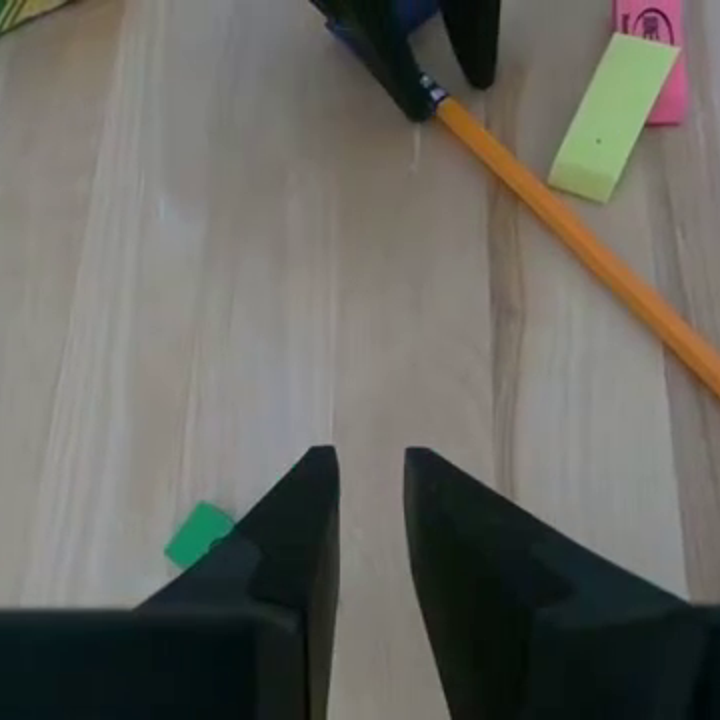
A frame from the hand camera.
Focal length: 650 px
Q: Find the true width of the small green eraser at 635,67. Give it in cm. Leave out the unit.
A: 1.9
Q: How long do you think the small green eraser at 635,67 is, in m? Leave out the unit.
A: 0.049
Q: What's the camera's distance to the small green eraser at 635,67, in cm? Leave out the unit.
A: 19.1
